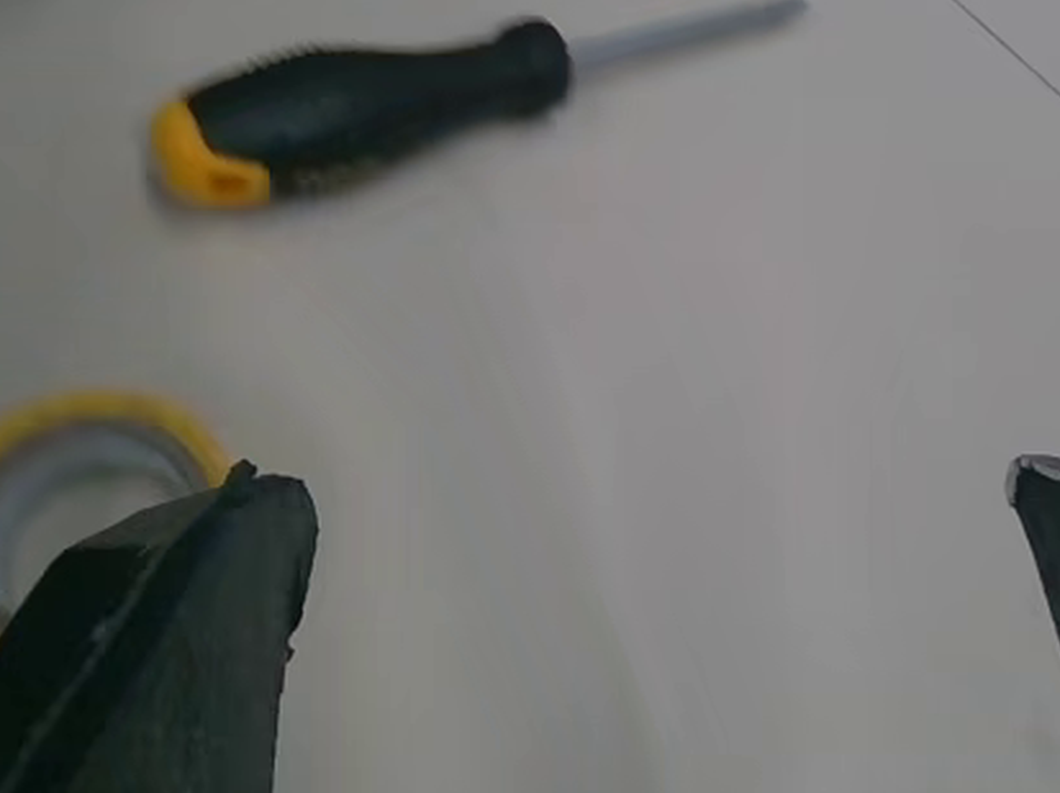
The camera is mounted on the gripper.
Input: If y coordinates were measured upward from the bottom edge of the photo, which of the handle or the yellow tape roll would have the smaller y?
Output: the yellow tape roll
Input: If the yellow tape roll were pushed sideways toward the image's nearest edge, would it go left or right?
Output: left
Input: Which of the yellow tape roll or the handle leaves more empty space between itself and the bottom of the image?
Output: the handle
